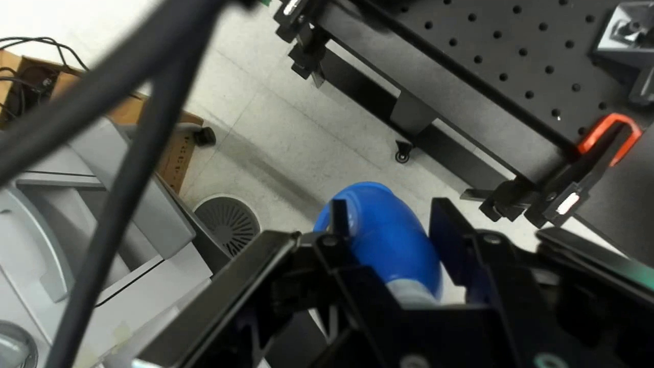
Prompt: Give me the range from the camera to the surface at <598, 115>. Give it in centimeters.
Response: 31 cm

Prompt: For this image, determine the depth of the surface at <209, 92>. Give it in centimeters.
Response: 114 cm

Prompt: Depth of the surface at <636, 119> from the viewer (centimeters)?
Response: 31 cm

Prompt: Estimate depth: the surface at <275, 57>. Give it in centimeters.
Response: 110 cm

